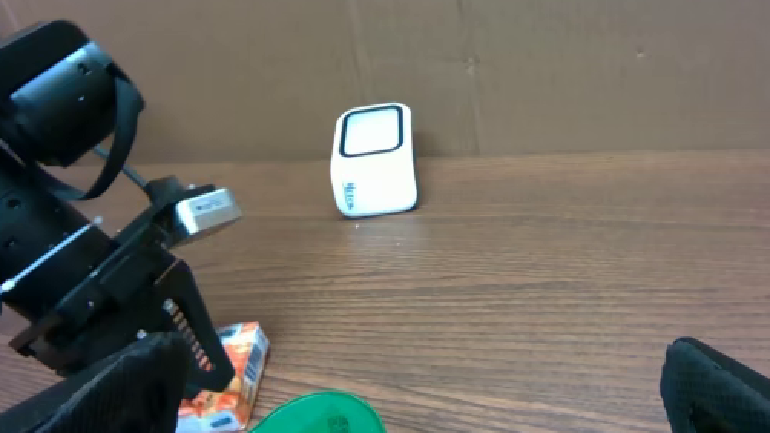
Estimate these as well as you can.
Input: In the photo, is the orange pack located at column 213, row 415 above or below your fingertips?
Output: Below.
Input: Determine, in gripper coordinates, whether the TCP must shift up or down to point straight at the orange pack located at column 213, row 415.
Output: Down.
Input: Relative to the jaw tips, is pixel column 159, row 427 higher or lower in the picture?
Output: Lower.
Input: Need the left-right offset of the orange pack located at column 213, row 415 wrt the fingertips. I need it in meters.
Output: Left: 0.13 m.
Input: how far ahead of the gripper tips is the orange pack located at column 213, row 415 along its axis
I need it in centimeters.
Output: ~14 cm.
